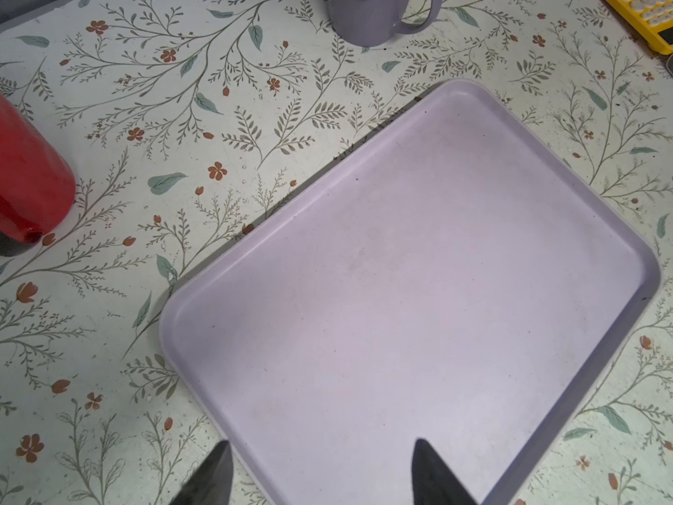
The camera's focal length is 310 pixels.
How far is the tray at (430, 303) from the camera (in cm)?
27.0
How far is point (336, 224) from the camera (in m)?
0.278
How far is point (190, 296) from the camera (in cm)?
24.7
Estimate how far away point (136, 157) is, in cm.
28.0
